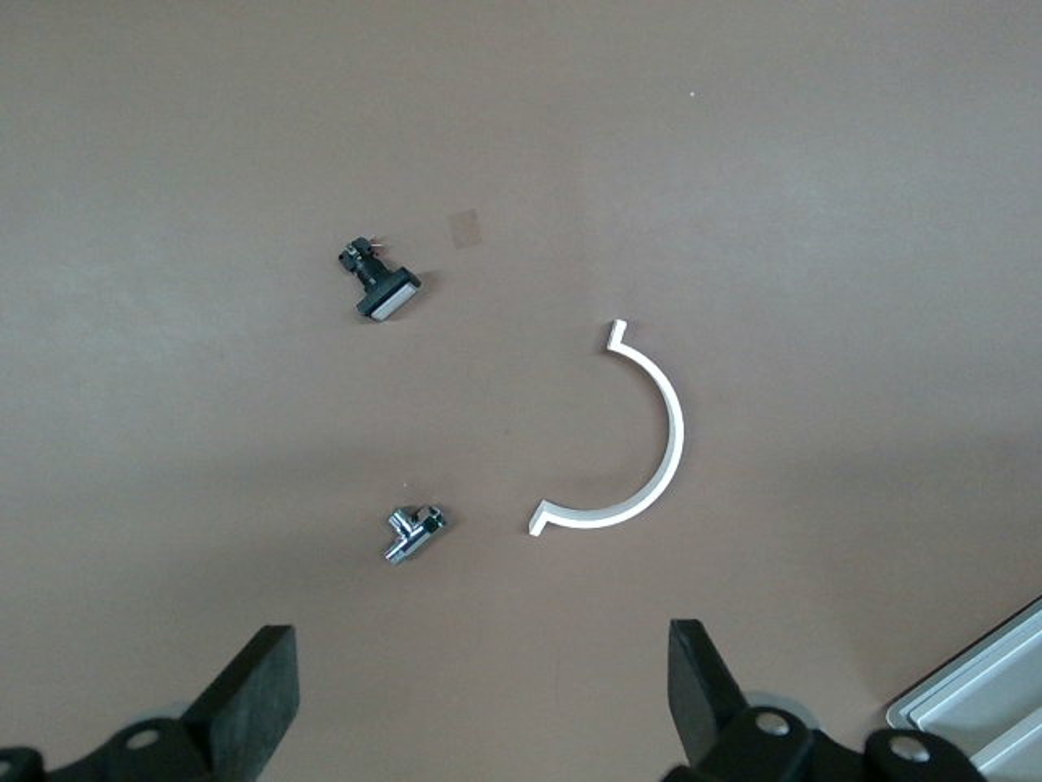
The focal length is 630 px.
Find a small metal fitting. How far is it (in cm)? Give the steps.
Position in the image: (414, 528)
Endpoints: (394, 512), (423, 545)
Apparent span = √((423 - 394)² + (545 - 512)²) = 44 px
Physical span ≈ 3.8 cm
Distance from the camera = focal length × physical span / apparent span = 630 × 3.8 / 44 = 54.4 cm
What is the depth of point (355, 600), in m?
0.561
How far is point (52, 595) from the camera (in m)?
0.563
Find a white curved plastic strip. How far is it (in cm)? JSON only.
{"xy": [547, 514], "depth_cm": 53.9}
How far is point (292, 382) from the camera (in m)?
0.540
